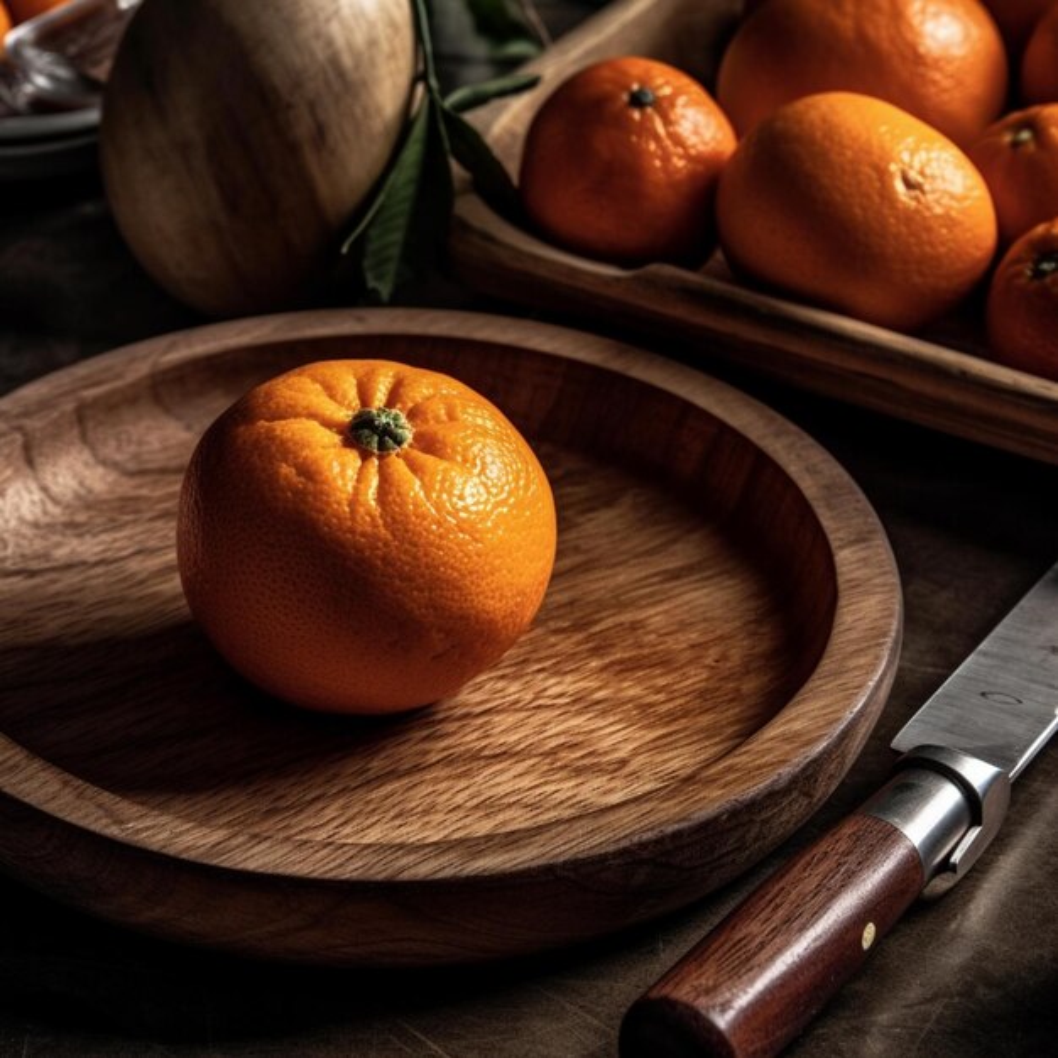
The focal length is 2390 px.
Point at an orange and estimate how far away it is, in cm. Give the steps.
Location: (364, 536)
Endpoints: (178, 539), (553, 533)
Span in the image = √((553 - 178)² + (539 - 533)²) = 375 px
True span ≈ 7.5 cm
Depth = focal length · true span / span in the image = 2390 · 7.5 / 375 = 47.8 cm
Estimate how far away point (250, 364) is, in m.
0.610
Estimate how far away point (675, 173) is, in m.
0.631
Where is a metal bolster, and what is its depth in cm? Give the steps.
Location: (943, 810)
Endpoints: (930, 746), (957, 881)
Span in the image = √((957 - 930)² + (881 - 746)²) = 138 px
True span ≈ 2.7 cm
Depth = focal length · true span / span in the image = 2390 · 2.7 / 138 = 46.8 cm
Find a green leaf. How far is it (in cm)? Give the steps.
Location: (408, 210)
Endpoints: (379, 301), (438, 103)
Span in the image = √((438 - 379)² + (301 - 103)²) = 207 px
True span ≈ 5.6 cm
Depth = focal length · true span / span in the image = 2390 · 5.6 / 207 = 64.7 cm
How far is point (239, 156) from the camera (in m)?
0.638
